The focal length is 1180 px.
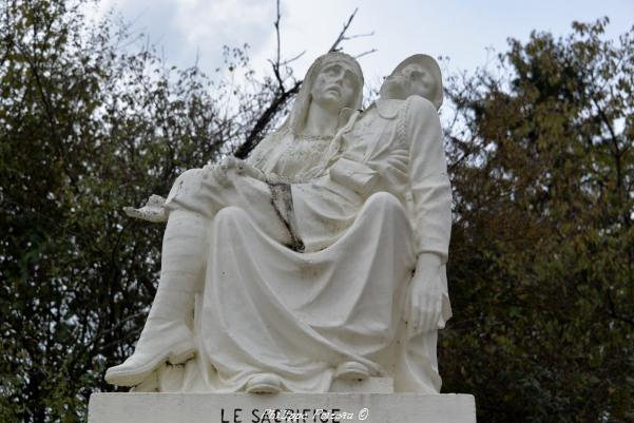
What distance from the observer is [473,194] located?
1196 cm

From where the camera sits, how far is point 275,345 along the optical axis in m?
5.45

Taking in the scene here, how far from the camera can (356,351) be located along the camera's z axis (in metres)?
5.48

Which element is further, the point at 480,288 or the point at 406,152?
the point at 480,288

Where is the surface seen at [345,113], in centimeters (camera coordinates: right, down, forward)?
(16, -56, 667)

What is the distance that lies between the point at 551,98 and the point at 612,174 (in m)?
1.90

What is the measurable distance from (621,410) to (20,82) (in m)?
6.79

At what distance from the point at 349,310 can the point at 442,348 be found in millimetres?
5898

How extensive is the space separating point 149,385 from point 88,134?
6.95 m

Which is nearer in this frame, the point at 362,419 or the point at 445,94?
the point at 362,419

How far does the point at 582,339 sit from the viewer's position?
37.7 ft

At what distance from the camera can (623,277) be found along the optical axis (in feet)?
37.3

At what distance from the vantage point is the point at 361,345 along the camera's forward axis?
5.52 metres

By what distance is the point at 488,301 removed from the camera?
38.6 feet

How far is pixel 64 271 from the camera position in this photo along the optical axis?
11.2 meters

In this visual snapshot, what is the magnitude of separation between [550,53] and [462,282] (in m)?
3.21

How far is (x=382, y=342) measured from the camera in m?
5.56

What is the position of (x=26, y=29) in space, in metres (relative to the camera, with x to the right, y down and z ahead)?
(-3.01, -1.89, 12.22)

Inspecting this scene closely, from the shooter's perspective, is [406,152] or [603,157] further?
[603,157]

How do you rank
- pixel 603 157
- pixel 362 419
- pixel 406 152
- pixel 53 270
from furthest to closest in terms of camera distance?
pixel 603 157
pixel 53 270
pixel 406 152
pixel 362 419

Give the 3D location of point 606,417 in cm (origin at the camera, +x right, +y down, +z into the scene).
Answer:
(279, 199, 1137)

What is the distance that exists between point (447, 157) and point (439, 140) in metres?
6.03

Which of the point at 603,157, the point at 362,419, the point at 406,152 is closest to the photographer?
the point at 362,419
